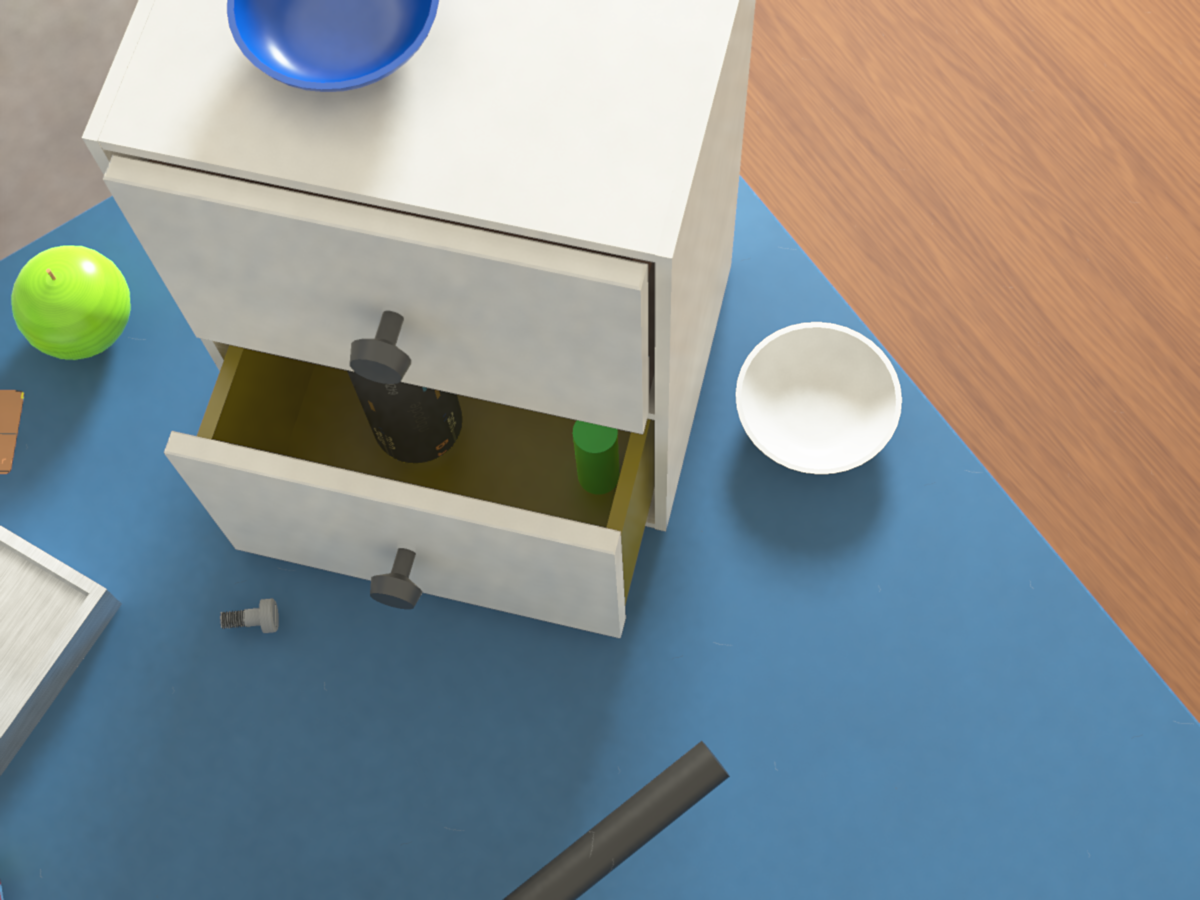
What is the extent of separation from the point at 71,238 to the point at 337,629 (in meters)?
0.314

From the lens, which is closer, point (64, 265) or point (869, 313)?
point (64, 265)

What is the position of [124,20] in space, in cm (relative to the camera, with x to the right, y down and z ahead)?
(-37.1, -33.5, 130.0)

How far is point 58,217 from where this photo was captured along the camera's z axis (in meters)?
1.444

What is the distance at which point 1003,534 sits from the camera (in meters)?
0.958

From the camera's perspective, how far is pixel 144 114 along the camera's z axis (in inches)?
27.03

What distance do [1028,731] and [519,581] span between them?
0.963 feet

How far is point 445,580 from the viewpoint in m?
0.911

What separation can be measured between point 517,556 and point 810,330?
25.6 centimetres

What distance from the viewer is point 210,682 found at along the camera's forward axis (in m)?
0.940

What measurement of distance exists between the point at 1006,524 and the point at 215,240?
0.487m

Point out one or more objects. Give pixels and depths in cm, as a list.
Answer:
- cylinder (596, 456): 90.8 cm

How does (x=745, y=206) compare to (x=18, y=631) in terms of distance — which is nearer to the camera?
(x=18, y=631)

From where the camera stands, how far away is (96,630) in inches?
37.21

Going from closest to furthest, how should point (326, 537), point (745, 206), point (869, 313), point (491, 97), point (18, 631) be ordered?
point (491, 97) → point (326, 537) → point (18, 631) → point (745, 206) → point (869, 313)

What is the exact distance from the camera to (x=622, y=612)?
2.985 feet

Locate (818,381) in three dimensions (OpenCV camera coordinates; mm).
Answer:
(130, -41, 992)

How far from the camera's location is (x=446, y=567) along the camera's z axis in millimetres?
886
